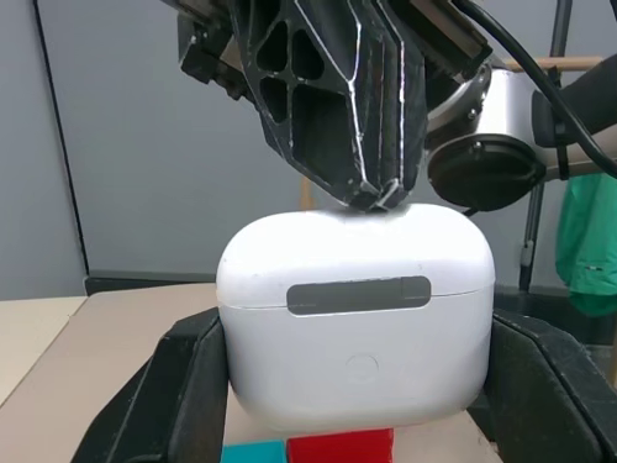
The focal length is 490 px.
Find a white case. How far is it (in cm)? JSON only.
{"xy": [318, 363], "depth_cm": 8.8}
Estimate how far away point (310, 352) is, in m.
0.09
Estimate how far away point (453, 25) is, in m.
0.13
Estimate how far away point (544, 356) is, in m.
0.07
